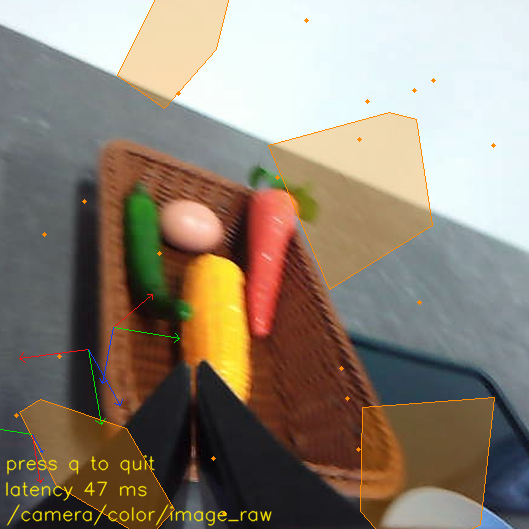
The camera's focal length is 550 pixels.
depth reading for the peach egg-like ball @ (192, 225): 46 cm
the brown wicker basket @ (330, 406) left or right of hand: right
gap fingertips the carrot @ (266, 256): 35 cm
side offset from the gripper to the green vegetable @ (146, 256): 4 cm left
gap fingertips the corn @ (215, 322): 24 cm
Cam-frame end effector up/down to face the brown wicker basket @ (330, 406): down
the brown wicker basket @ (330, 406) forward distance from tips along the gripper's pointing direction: 21 cm
